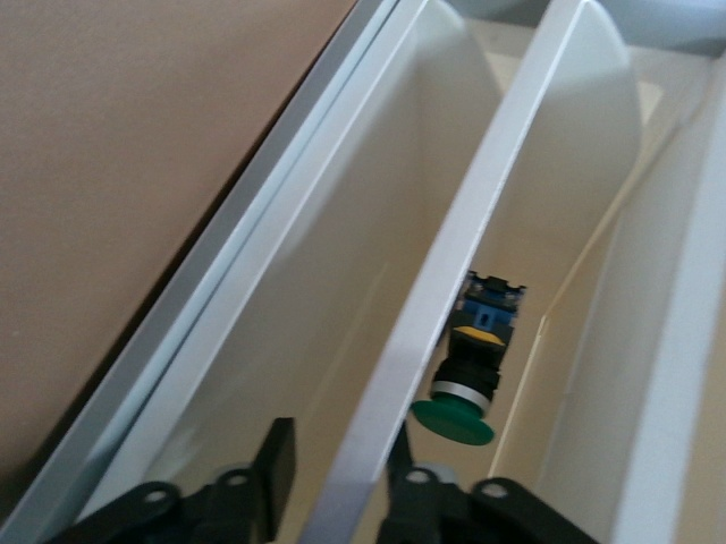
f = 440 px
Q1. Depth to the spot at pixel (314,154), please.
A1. Roughly 16.4 cm from the viewpoint.

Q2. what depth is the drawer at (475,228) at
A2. That's 14.1 cm.

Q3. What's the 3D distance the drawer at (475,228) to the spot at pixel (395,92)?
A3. My estimate is 10.9 cm.

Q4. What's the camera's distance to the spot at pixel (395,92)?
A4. About 21.6 cm from the camera.

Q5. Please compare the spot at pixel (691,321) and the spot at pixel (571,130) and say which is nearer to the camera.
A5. The closer one is the spot at pixel (691,321).

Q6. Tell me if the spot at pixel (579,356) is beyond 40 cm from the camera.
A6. No.

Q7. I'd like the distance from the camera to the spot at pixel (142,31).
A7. I'd estimate 10.8 cm.

